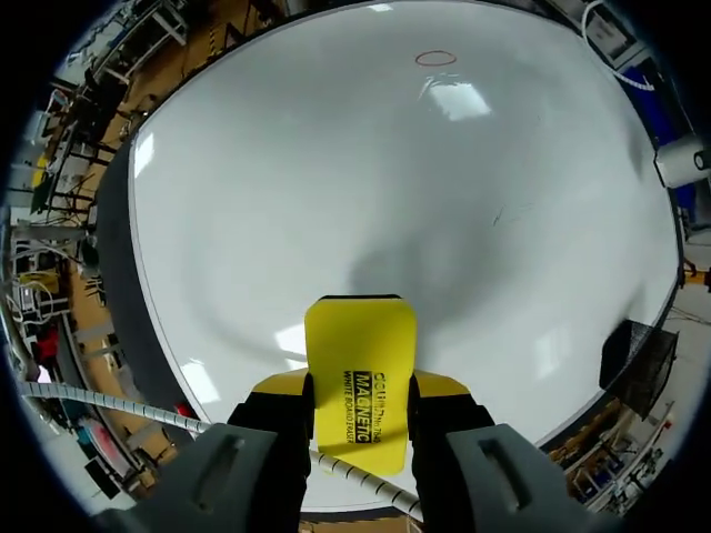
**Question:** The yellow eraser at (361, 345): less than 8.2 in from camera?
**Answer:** Yes.

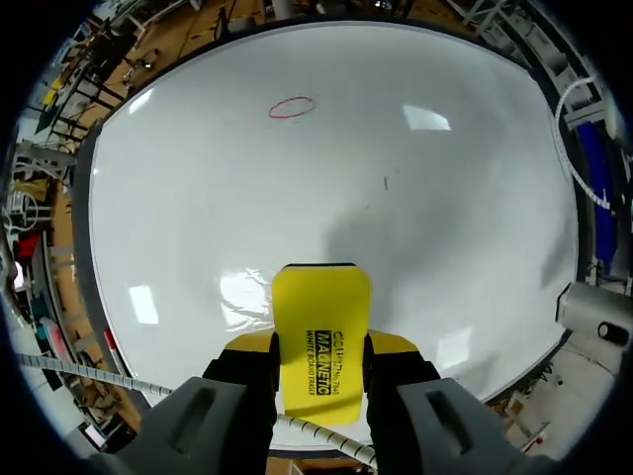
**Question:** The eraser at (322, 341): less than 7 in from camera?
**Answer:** Yes.

